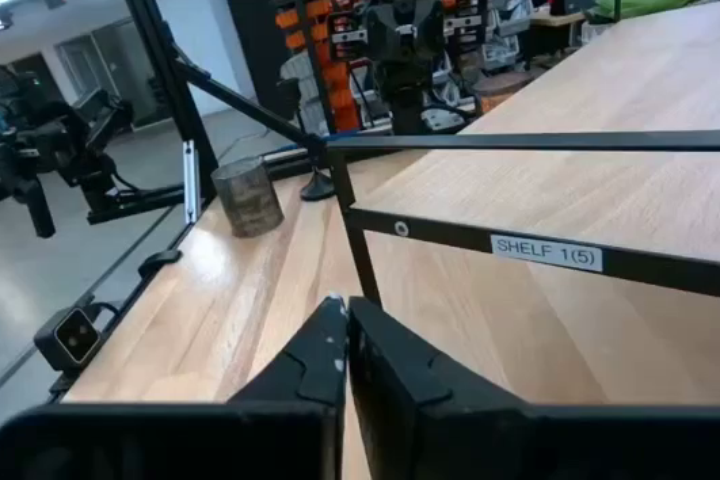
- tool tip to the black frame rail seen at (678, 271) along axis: 1.7cm.
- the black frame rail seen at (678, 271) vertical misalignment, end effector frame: 0.3cm up.
